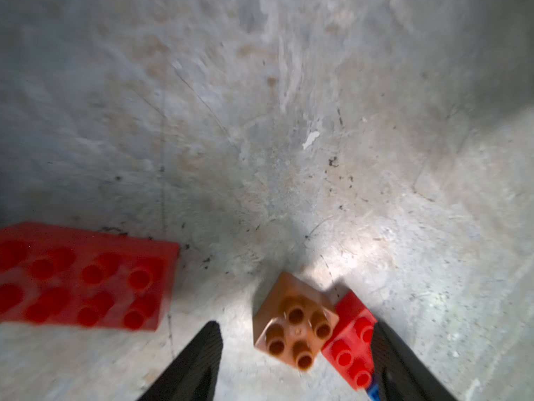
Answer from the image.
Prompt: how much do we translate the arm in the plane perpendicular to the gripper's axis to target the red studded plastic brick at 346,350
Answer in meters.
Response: right: 0.026 / down: 0.034

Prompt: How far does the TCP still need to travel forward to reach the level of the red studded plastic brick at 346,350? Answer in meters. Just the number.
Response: 0.012

